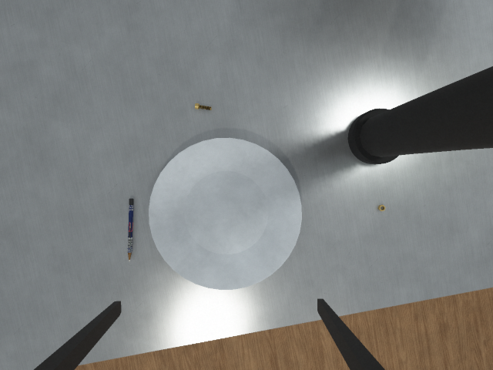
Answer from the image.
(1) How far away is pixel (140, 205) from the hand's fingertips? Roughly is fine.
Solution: 34 centimetres
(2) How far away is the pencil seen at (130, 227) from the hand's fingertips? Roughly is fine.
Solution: 34 centimetres
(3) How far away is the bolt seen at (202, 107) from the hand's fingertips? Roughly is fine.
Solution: 35 centimetres
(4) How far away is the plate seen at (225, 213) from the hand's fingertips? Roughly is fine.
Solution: 30 centimetres
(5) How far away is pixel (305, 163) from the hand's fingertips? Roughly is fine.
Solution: 34 centimetres
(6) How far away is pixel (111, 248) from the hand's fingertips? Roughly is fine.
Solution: 37 centimetres
